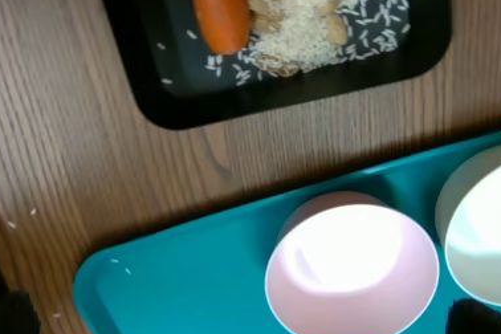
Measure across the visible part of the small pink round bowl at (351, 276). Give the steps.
Physical size ≈ 11.2 cm
Edge pixels: (279, 244), (425, 306)
Apparent size = √((425 - 279)² + (306 - 244)²) = 159 px
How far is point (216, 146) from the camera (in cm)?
31.0
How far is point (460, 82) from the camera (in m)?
0.292
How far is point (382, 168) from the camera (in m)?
0.303
